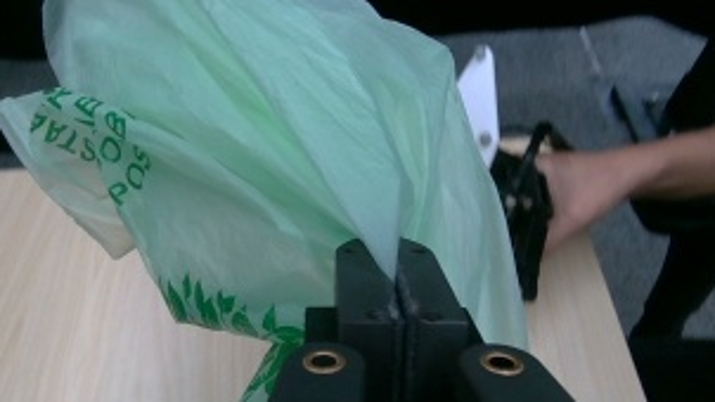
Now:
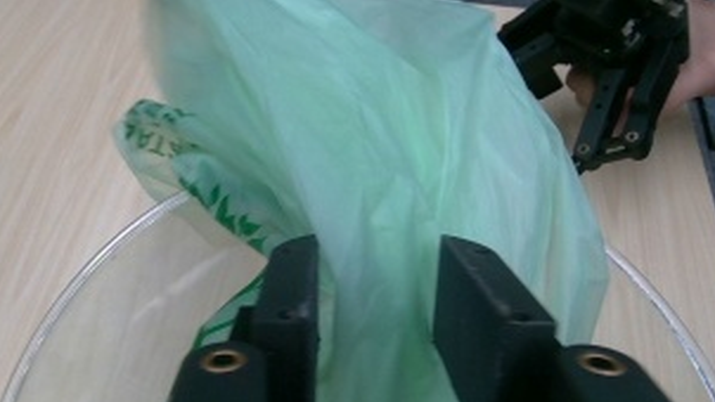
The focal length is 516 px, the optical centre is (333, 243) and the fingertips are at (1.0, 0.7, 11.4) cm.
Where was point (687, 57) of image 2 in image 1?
[553, 214]
